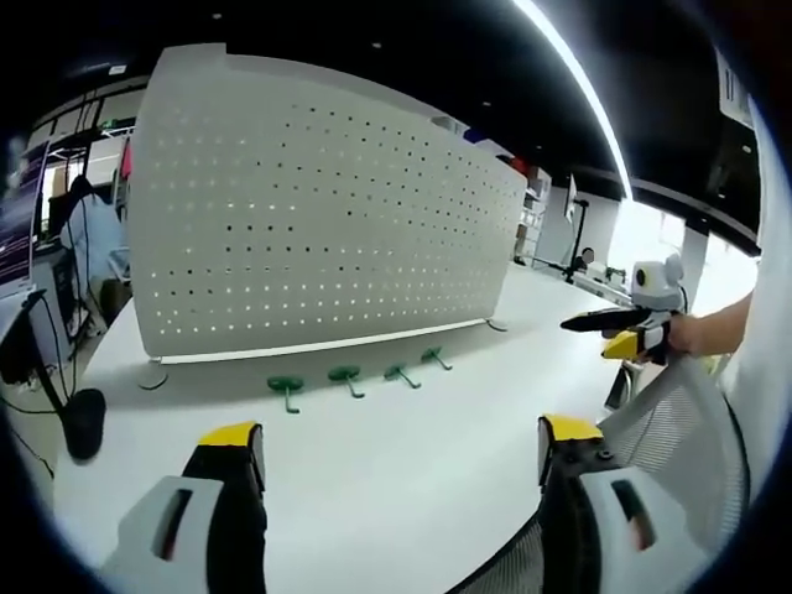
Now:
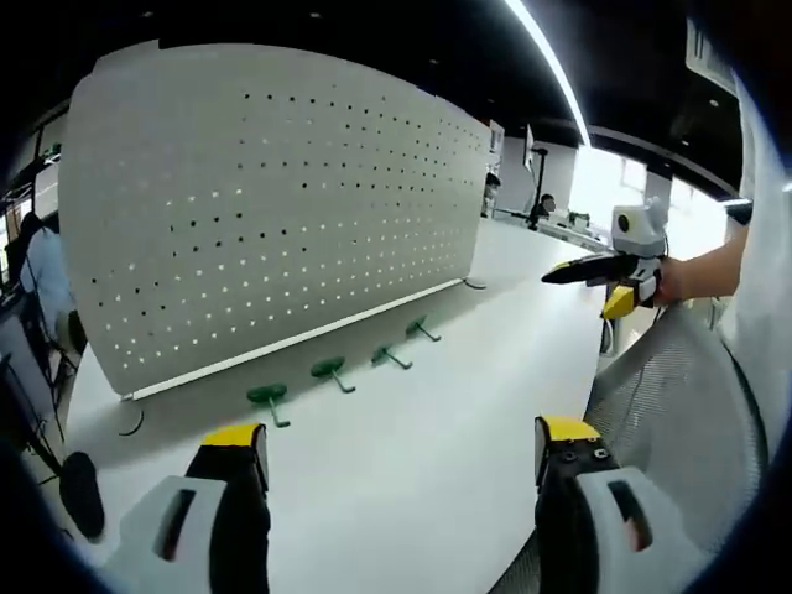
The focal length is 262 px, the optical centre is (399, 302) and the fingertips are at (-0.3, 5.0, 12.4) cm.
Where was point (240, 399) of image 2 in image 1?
[260, 383]
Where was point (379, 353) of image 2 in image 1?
[392, 370]
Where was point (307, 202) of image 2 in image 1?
[350, 227]
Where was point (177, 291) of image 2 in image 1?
[225, 281]
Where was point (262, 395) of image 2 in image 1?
[281, 384]
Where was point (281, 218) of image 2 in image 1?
[325, 237]
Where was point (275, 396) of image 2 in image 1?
[292, 387]
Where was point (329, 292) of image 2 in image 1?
[358, 310]
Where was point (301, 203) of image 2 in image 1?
[344, 227]
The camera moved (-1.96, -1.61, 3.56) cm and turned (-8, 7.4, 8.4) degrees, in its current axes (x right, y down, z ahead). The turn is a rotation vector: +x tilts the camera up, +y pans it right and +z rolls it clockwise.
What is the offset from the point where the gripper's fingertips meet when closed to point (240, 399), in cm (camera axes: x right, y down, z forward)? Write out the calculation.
Match in image 1: (260, 383)
Lens distortion: large, but it has little effect on this depth
Corrected for the turn = (260, 383) rotated by (8, -7.4, -8.4) degrees = (232, 371)
Shift in y = 371 - 399 = -28 px
Pixels from centre = 371 - 302 = 69 px
Depth = (focal length * move down - pixels from centre * move ahead) / shift = (262 * (-1.61) - 69 * 3.56) / (-28) = (-421.82 - 245.64) / (-28) = -667.46 / (-28) = 23.8 cm
Right of the camera: about -17.6 cm
Down from the camera: about 10.8 cm
Offset = (right, down, depth) - fingertips = (-17.6, 10.8, 23.8) - (-0.3, 5.0, 12.4) = (-17.3, 5.8, 11.4) cm
Between the fingers? no
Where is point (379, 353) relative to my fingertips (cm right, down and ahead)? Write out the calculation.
Match in image 1: (392, 370)
Lens distortion: too large to triangulate
Estimated depth: about 32.9 cm
Right of the camera = (x - centre x) * depth / focal length = (379 - 399) * 32.9 / 262 = -2.5 cm
Down from the camera = (y - centre y) * depth / focal length = (353 - 302) * 32.9 / 262 = 6.4 cm
Offset = (right, down, depth) - fingertips = (-2.5, 6.4, 32.9) - (-0.3, 5.0, 12.4) = (-2.2, 1.4, 20.5) cm
Between the fingers? no
